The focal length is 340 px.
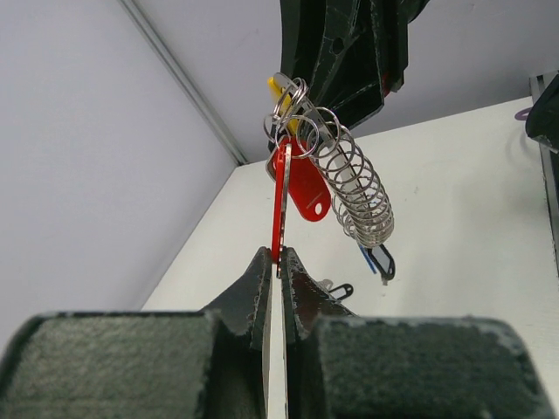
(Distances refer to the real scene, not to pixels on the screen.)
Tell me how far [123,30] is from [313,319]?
0.911 meters

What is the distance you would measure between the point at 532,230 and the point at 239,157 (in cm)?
77.3

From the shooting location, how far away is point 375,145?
2.328 feet

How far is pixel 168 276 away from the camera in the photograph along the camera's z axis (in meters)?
0.764

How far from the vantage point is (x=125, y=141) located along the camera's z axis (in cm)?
76.0

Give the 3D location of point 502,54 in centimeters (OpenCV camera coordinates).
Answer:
(39.4, -28.0, 59.9)

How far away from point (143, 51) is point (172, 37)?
78 mm

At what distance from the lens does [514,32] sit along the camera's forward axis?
57.0 centimetres

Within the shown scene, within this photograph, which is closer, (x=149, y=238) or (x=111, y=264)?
(x=111, y=264)

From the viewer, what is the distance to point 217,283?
2.144 feet

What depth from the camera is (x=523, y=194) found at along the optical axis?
0.450 m

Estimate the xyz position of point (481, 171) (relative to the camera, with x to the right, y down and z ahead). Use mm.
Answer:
(306, -63, 515)

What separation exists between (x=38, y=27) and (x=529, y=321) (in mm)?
899

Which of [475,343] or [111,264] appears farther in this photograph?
[111,264]

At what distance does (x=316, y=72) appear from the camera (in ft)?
0.701

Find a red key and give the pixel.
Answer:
[278, 205]

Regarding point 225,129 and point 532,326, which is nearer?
point 532,326

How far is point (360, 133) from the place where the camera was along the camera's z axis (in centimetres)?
82.3
